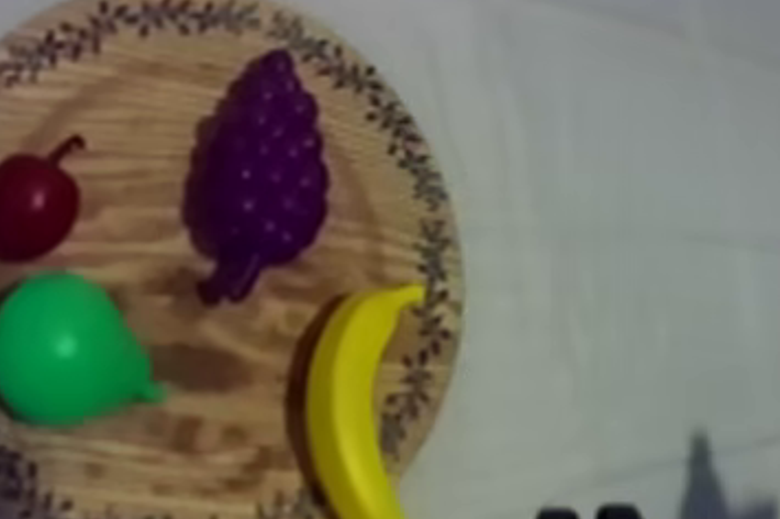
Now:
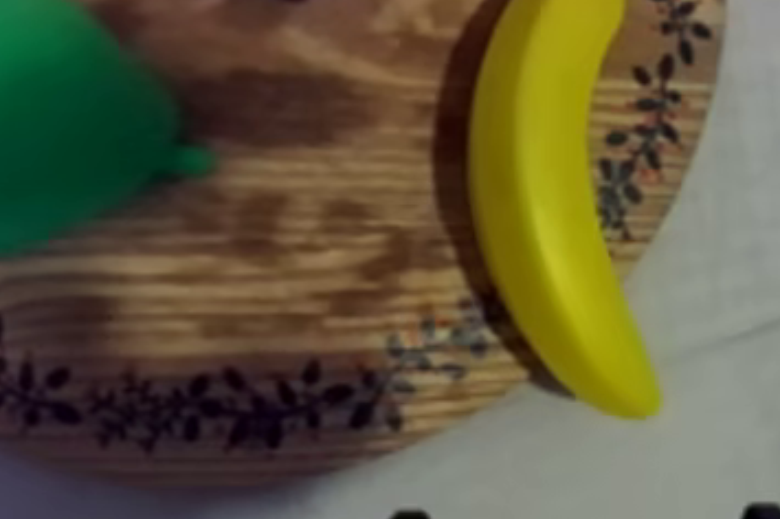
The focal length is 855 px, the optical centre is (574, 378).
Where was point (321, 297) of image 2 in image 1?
[220, 481]
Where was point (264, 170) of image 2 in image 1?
[190, 404]
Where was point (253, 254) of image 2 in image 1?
[182, 451]
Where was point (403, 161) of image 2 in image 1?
[267, 406]
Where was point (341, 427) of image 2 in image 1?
out of view
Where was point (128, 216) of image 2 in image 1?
[114, 420]
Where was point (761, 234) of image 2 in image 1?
[488, 461]
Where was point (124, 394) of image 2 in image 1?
out of view
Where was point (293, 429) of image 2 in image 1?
out of view
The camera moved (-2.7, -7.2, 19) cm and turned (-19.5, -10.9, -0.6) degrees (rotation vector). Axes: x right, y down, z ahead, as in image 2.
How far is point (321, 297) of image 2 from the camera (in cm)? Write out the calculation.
Match in image 1: (220, 481)
Lens distortion: too large to triangulate
Estimated depth ≈ 25.7 cm
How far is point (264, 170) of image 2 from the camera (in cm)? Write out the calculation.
Match in image 1: (190, 404)
Lens distortion: too large to triangulate
Estimated depth ≈ 24.5 cm
